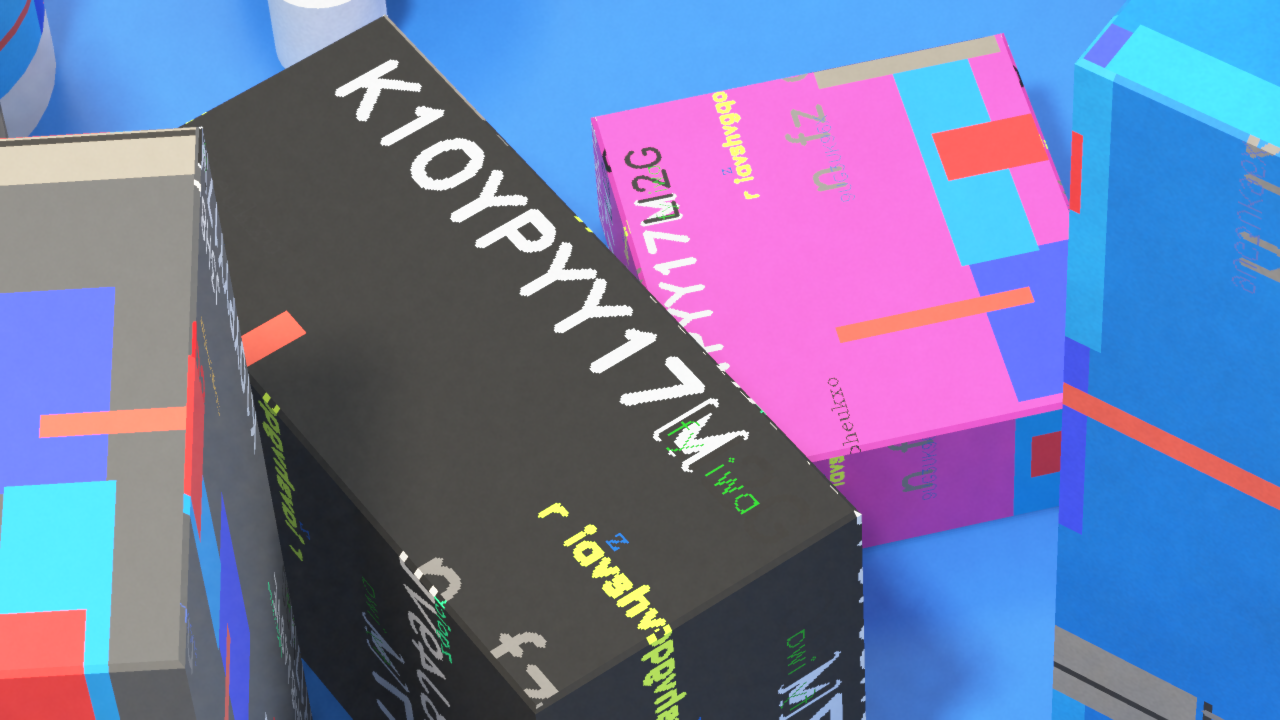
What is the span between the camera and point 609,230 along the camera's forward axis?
2.740 feet

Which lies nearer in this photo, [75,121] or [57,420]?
[57,420]

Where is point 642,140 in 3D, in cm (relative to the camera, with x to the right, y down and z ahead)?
(0.0, -3.9, 82.2)

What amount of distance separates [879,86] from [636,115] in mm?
44

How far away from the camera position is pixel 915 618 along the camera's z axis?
31.08 inches

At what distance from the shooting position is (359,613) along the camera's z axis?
74.4 centimetres

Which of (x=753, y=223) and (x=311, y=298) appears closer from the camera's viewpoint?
(x=311, y=298)

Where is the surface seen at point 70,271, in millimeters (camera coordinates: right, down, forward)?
(-78, -12, 633)

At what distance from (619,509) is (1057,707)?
0.076 metres

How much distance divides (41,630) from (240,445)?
8.6 cm

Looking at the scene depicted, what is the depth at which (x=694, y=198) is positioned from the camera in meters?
0.813

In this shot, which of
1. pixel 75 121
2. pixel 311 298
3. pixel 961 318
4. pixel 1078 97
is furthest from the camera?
pixel 75 121

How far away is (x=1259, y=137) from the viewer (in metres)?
0.595

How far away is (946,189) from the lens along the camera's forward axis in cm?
81.1

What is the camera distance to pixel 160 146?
64.6cm

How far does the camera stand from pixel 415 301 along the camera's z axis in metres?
0.739

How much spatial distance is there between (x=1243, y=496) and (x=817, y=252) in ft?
0.544

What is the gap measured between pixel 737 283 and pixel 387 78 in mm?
75

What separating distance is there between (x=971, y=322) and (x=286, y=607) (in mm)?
136

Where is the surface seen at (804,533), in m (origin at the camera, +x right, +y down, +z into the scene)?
(0.025, 0.027, 0.706)

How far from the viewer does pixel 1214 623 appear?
0.679 metres

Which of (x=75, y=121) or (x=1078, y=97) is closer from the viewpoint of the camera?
(x=1078, y=97)

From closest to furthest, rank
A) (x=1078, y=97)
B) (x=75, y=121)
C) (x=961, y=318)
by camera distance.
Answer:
(x=1078, y=97) < (x=961, y=318) < (x=75, y=121)
